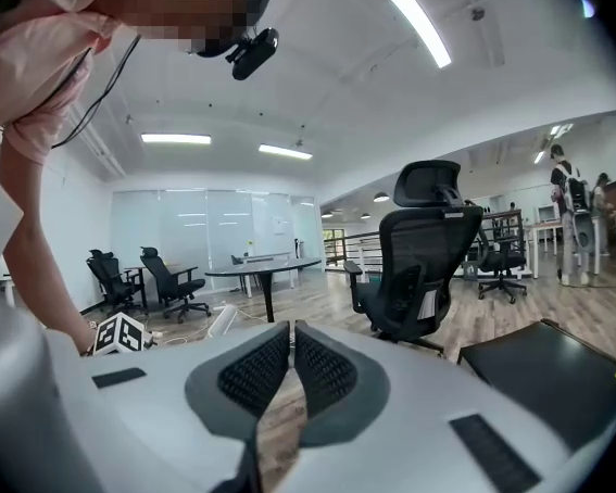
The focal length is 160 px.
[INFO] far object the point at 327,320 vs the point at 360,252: The point at 360,252.
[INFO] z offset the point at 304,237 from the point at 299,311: 9.4 feet.
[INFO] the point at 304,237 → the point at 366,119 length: 11.6 feet.
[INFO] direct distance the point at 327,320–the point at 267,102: 12.5 feet.
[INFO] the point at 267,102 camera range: 8.2 feet.
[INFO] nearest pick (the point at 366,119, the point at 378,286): The point at 378,286.
